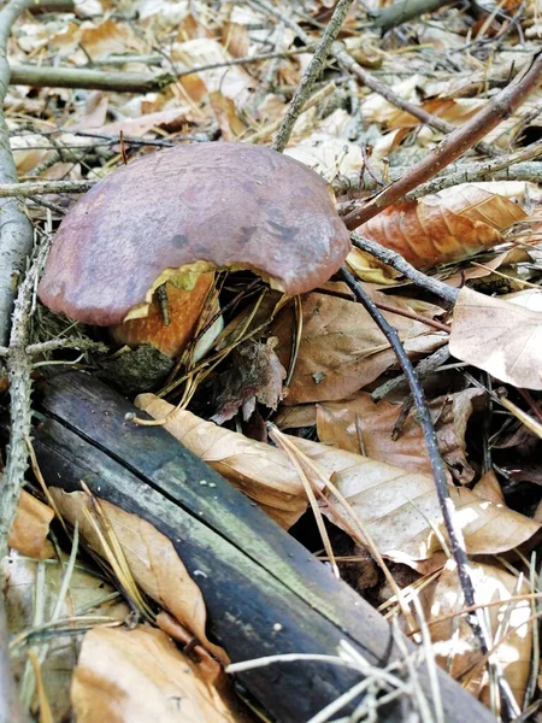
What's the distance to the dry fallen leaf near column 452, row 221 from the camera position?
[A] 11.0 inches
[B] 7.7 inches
A
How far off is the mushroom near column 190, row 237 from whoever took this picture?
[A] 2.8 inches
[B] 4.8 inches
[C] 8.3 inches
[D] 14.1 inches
C
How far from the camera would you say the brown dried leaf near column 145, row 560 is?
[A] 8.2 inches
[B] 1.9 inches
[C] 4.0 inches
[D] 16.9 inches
A
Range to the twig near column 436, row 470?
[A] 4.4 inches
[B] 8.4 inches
B
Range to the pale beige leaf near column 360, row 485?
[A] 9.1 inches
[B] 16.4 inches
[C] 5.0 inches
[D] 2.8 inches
A
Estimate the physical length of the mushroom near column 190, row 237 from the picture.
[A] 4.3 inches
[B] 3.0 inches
B
